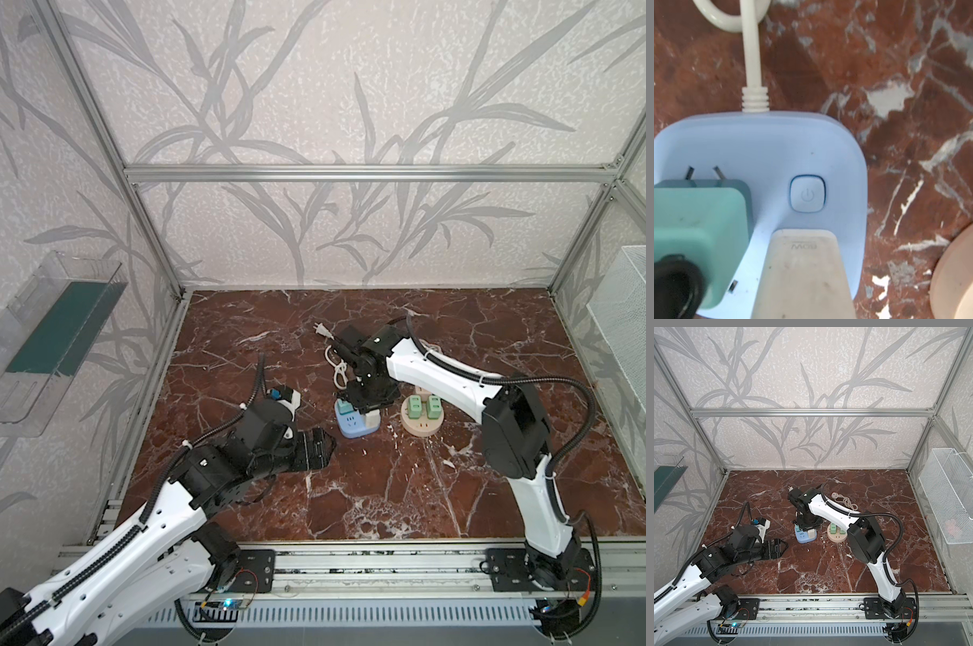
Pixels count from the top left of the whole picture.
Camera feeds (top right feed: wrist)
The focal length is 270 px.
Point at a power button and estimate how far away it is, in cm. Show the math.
Location: (807, 195)
Endpoints: (807, 175), (807, 213)
Span in pixels = 213 - 175 = 38 px
Physical span ≈ 1.5 cm
Distance = focal length * physical span / span in pixels = 270 * 1.5 / 38 = 10.7 cm
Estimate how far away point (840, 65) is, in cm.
12.6
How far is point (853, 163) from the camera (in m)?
0.11
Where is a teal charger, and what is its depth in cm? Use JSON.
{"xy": [671, 237], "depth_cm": 7.4}
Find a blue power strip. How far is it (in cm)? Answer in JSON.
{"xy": [757, 150], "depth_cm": 10.9}
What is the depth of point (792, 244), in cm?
10.7
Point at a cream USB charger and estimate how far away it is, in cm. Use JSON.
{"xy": [801, 307], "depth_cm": 7.3}
